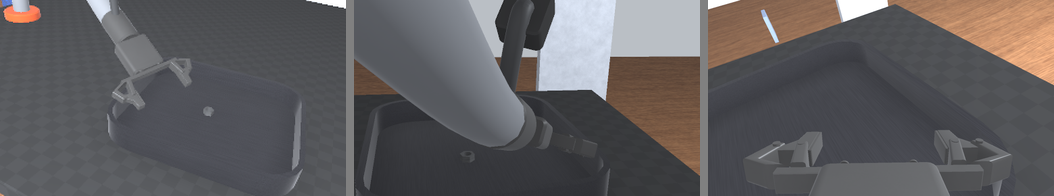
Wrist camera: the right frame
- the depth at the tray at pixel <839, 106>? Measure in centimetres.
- 28.3 centimetres
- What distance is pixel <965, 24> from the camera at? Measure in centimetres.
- 208.0 centimetres
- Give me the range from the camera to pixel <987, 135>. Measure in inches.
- 7.1 inches
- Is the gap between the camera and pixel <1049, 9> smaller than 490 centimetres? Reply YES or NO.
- YES
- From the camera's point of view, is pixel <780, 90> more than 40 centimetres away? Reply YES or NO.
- NO
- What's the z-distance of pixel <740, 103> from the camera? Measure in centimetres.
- 31.3 centimetres
